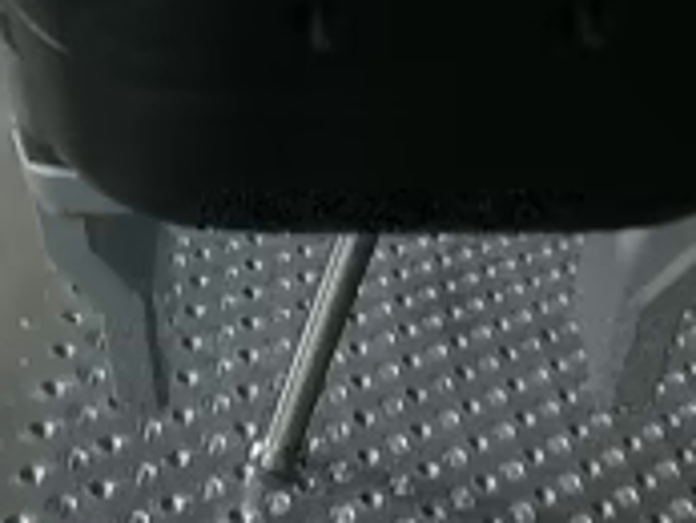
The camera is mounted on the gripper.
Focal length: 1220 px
Give the depth of the can relative to the camera. Round it.
Can not found
Is it the upright post or the surface at column 669, row 508 that's farther from the camera?
The surface at column 669, row 508
Does the surface at column 613, row 480 lie beyond 1 m of the camera? Yes or no?
No
